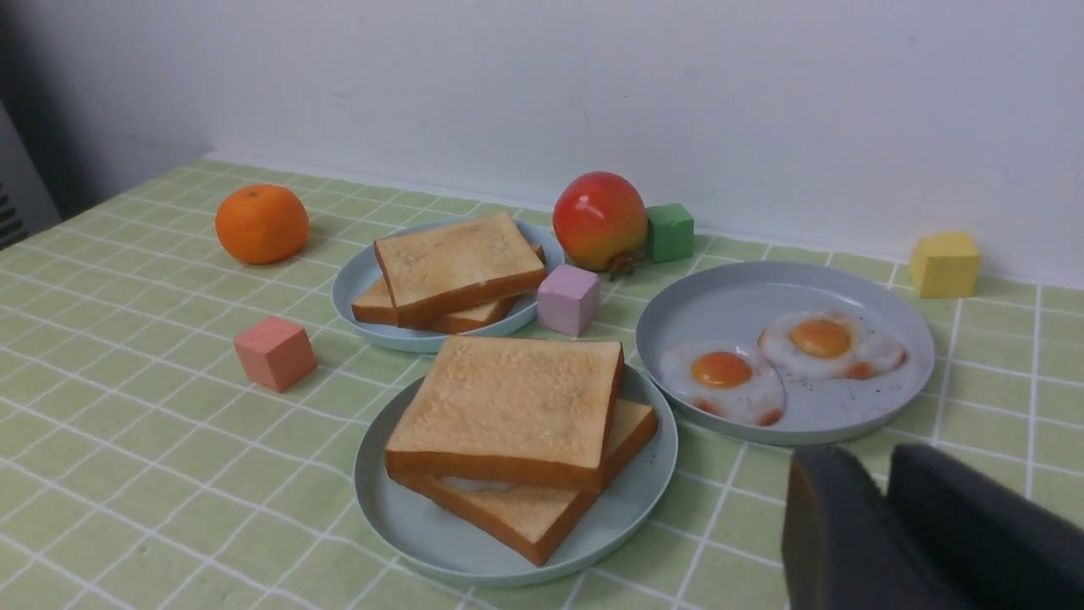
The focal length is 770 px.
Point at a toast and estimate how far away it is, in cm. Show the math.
Location: (506, 418)
Endpoints: (413, 398), (611, 417)
Size in the image = sqrt((611 - 413)**2 + (417 - 398)**2) = 199 px
Actual size ~ 11.6 cm
Distance from the camera = focal length * actual size / size in the image = 770 * 11.6 / 199 = 44.9 cm
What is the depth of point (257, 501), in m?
0.47
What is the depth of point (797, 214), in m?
0.63
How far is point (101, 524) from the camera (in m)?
0.46
